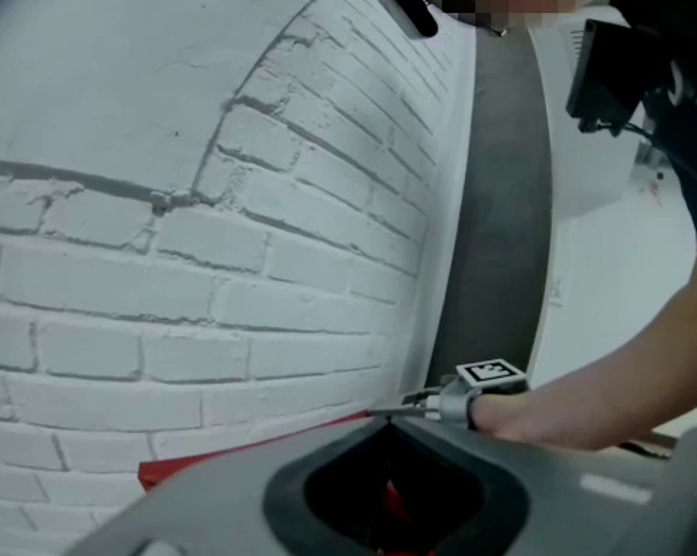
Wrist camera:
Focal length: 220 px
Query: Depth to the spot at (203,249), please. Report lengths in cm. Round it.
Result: 22 cm
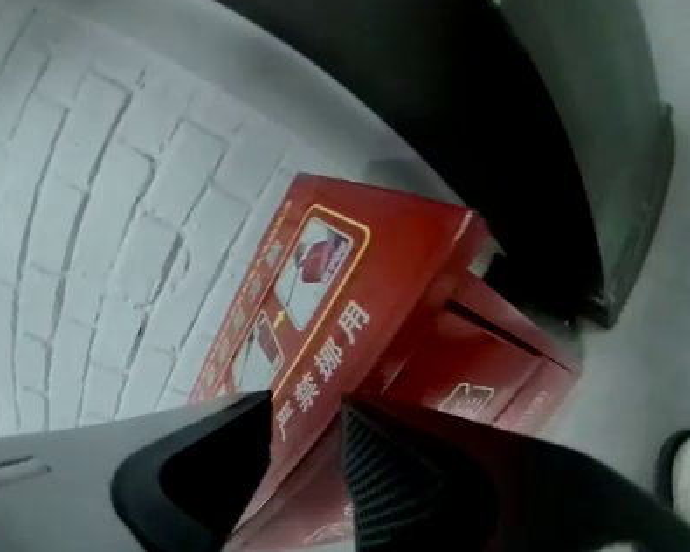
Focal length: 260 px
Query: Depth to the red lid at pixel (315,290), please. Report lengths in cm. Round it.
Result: 15 cm
